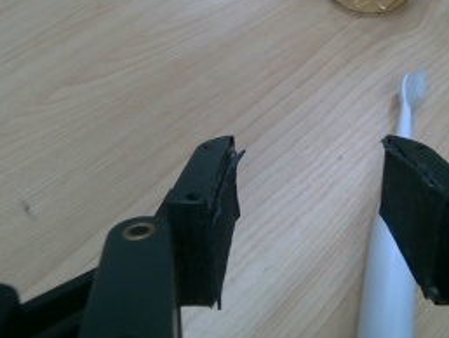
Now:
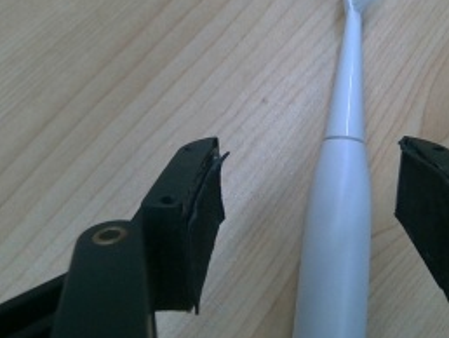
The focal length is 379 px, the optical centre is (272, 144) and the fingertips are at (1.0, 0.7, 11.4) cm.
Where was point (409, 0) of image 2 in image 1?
[443, 101]
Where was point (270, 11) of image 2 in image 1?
[346, 99]
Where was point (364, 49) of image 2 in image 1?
[412, 129]
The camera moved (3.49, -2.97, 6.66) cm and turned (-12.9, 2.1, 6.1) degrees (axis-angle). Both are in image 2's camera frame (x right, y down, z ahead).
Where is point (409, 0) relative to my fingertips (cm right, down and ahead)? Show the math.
In image 1: (443, 101)
Lens distortion: small
With the camera's turn undone = (443, 101) rotated by (12.9, -2.1, -6.1) degrees = (426, -6)
Shift in x = 426 - 409 = 17 px
Pixels from centre = 426 - 272 = 154 px
Depth = (focal length * move right - pixels from centre * move ahead) / shift = (379 * 3.49 - 154 * 6.66) / 17 = (1322.71 - 1025.64) / 17 = 297.07 / 17 = 17.5 cm
Right of the camera = (x - centre x) * depth / focal length = (409 - 272) * 17.5 / 379 = 6.3 cm
Down from the camera = (y - centre y) * depth / focal length = (0 - 144) * 17.5 / 379 = -6.6 cm
From the fingertips = (right, down, depth) - fingertips = (6.3, -6.6, 17.5) - (1.0, 0.7, 11.4) = (5.3, -7.3, 6.1) cm
Between the fingers? no
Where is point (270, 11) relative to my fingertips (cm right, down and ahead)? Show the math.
In image 1: (346, 99)
Lens distortion: small
With the camera's turn undone = (346, 99) rotated by (12.9, -2.1, -6.1) degrees = (325, 2)
Shift in x = 325 - 270 = 55 px
Pixels from centre = 325 - 272 = 53 px
Depth = (focal length * move right - pixels from centre * move ahead) / shift = (379 * 3.49 - 53 * 6.66) / 55 = (1322.71 - 352.98) / 55 = 969.73 / 55 = 17.6 cm
Right of the camera = (x - centre x) * depth / focal length = (270 - 272) * 17.6 / 379 = -0.1 cm
Down from the camera = (y - centre y) * depth / focal length = (11 - 144) * 17.6 / 379 = -6.2 cm
From the fingertips = (right, down, depth) - fingertips = (-0.1, -6.2, 17.6) - (1.0, 0.7, 11.4) = (-1.1, -6.9, 6.2) cm
Between the fingers? no
